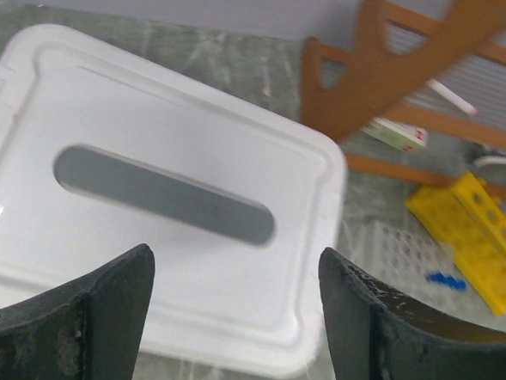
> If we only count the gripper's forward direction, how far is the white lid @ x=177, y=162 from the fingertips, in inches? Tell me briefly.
Approximately 5.0 in.
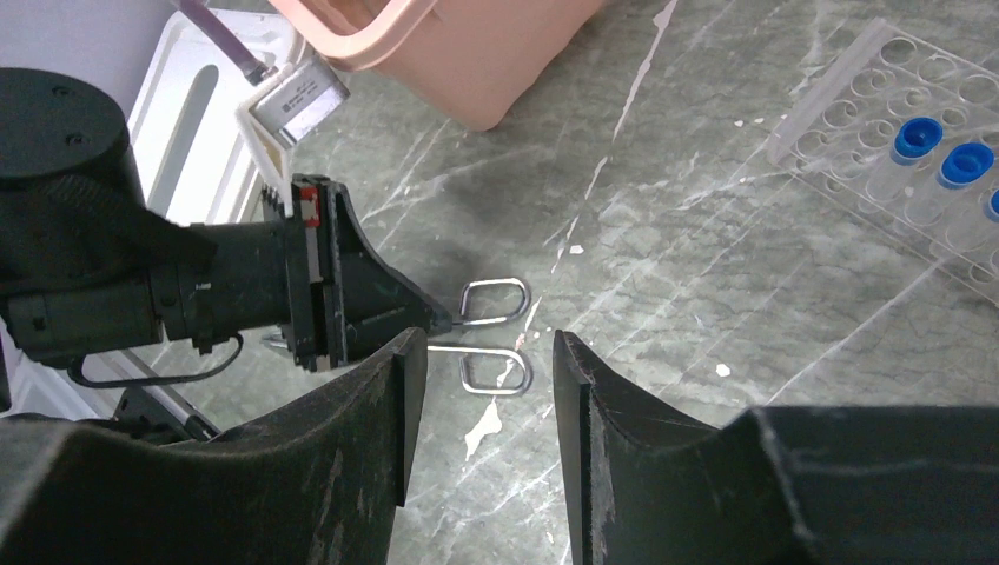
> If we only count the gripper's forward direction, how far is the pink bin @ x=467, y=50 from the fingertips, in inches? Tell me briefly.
Approximately 7.6 in.
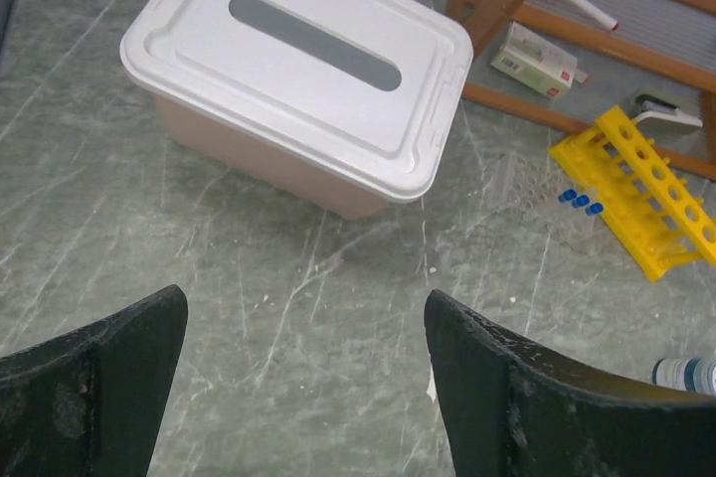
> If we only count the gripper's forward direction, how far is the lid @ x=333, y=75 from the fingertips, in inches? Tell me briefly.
Approximately 10.8 in.
